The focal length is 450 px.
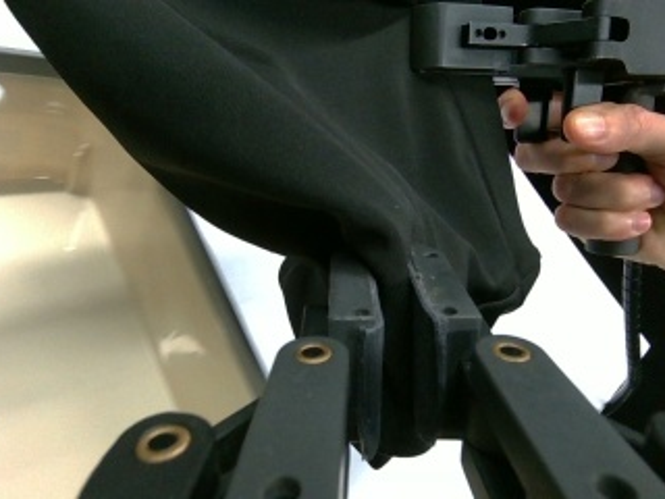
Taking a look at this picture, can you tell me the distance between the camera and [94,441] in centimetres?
22.9

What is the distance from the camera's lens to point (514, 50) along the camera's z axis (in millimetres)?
171

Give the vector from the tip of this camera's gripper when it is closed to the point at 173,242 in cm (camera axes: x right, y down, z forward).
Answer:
(-9.2, -1.1, 11.3)

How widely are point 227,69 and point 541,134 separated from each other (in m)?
0.19

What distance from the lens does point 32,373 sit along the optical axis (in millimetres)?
231

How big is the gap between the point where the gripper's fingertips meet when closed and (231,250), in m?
0.24

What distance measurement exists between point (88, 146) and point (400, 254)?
239 mm

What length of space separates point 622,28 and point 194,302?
212mm

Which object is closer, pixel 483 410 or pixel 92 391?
pixel 483 410

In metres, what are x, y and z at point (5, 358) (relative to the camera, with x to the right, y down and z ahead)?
(-0.163, 0.054, 0.228)

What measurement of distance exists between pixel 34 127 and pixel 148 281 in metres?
0.10

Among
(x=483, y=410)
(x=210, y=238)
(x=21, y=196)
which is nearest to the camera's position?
(x=483, y=410)

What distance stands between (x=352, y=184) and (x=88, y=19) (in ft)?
0.18

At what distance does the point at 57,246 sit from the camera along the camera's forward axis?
27.0cm

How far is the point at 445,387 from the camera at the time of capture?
0.08 m

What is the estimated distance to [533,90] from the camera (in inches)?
8.63

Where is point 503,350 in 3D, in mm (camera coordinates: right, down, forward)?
(28, 17, 73)

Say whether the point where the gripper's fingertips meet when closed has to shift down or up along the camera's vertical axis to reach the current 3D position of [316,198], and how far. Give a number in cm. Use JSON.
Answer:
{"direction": "up", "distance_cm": 1.8}

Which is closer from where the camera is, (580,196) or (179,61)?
(179,61)

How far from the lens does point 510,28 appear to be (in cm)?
16.5

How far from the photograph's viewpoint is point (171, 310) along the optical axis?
24.0 cm

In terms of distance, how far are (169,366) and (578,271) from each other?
58.9 cm

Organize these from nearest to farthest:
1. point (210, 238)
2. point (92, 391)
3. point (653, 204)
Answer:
point (653, 204)
point (92, 391)
point (210, 238)

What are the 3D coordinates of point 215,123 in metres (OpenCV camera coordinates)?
(-0.022, -0.024, 0.086)

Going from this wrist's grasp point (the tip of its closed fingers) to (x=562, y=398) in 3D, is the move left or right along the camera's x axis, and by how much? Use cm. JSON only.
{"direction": "right", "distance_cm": 1.8}

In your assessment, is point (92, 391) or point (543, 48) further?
point (92, 391)

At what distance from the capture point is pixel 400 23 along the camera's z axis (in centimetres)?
16.7
